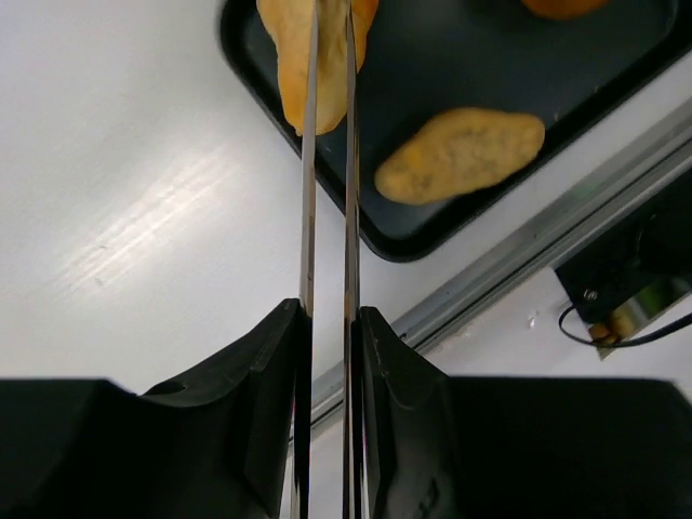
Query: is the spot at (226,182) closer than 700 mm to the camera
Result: yes
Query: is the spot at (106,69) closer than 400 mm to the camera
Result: yes
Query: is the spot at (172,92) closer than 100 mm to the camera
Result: no
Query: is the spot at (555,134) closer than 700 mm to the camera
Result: yes
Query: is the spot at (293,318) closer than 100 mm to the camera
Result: no
